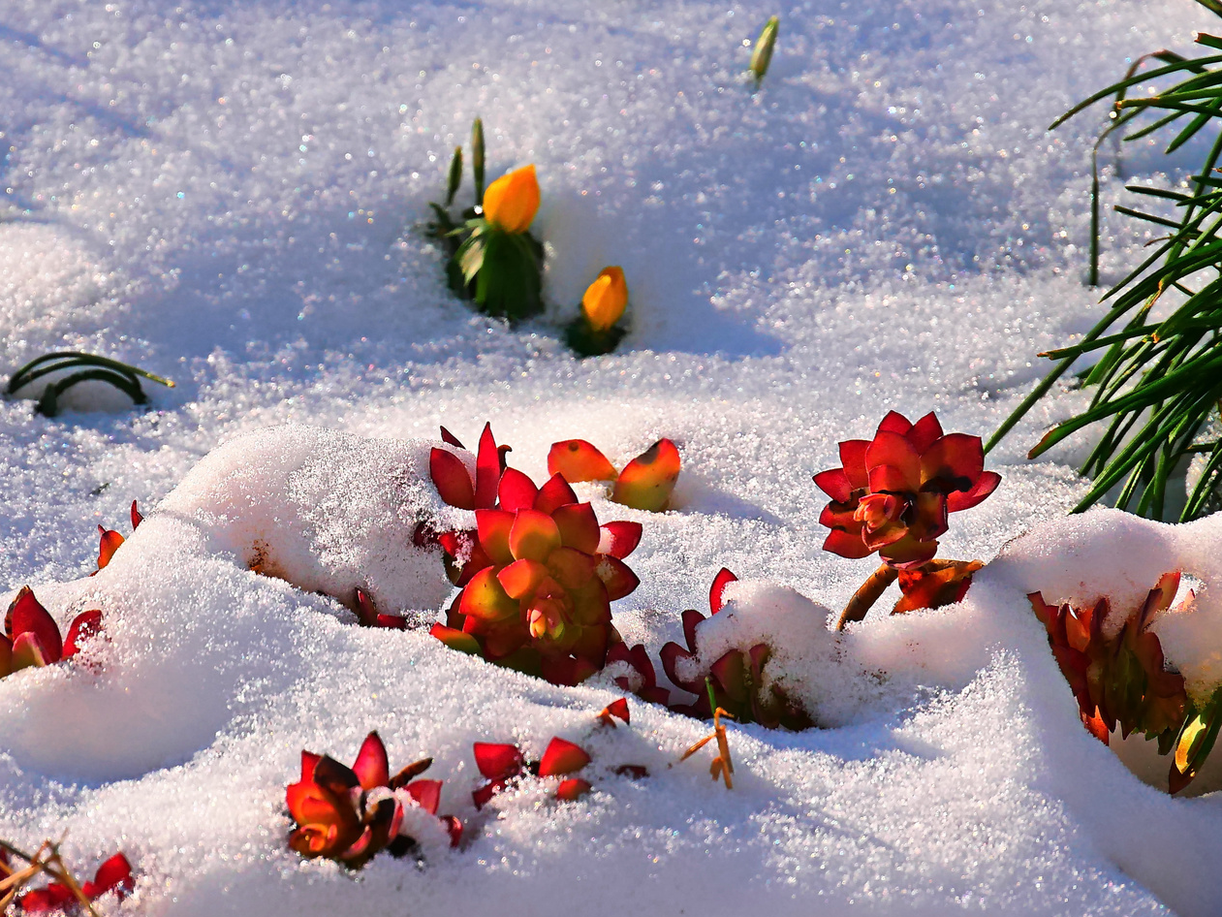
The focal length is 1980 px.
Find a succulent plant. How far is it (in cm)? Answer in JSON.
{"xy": [531, 570], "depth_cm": 34.9}
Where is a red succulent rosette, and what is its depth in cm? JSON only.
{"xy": [902, 490], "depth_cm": 34.3}
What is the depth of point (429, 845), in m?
0.311
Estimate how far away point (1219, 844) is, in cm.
34.2
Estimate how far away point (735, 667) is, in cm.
36.1
